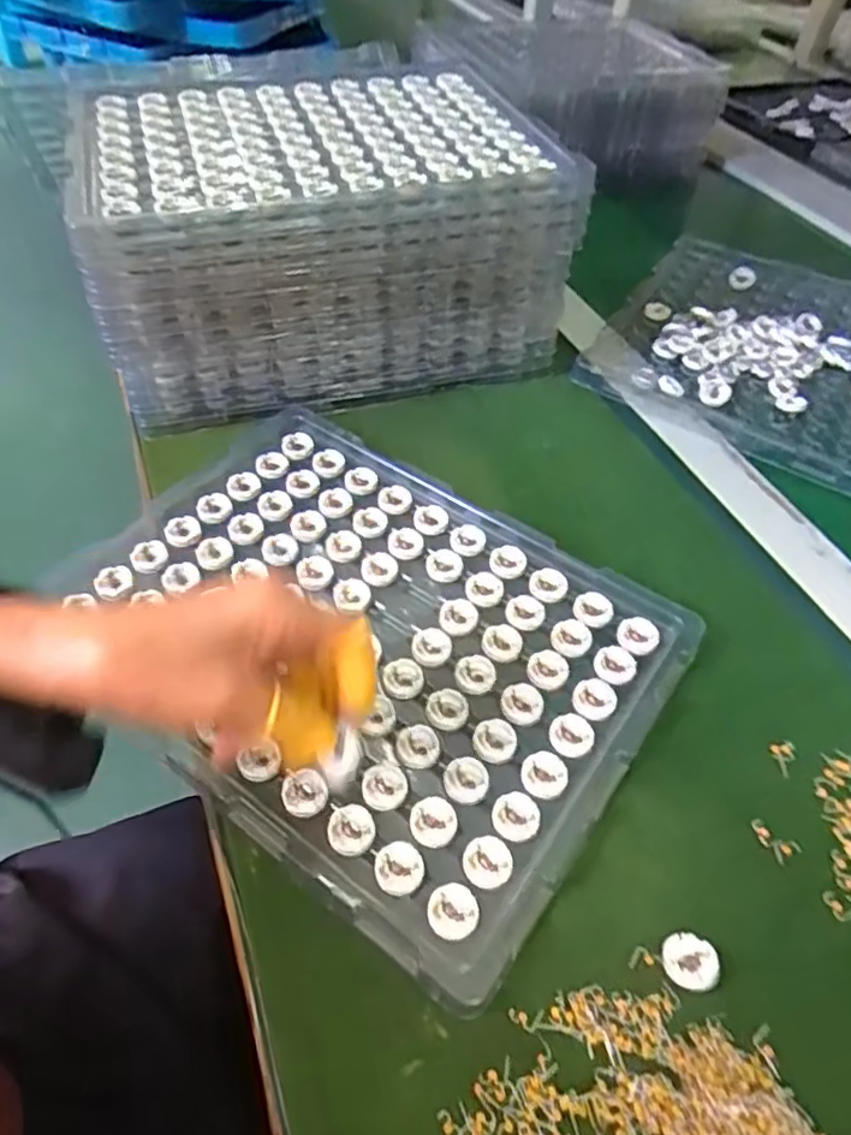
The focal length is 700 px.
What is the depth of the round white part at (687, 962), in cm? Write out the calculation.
Endpoints: (690, 932), (690, 992)
True size ≈ 2.7 cm
Apparent size = 992 - 932 = 60 px
Depth = focal length * true size / apparent size = 700 * 2.7 / 60 = 31.5 cm
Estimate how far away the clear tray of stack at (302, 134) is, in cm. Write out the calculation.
Endpoints: (96, 193), (572, 157)
True size ≈ 36.6 cm
Apparent size = sqrt((572 - 96)^2 + (193 - 157)^2) = 477 px
Depth = focal length * true size / apparent size = 700 * 36.6 / 477 = 53.7 cm
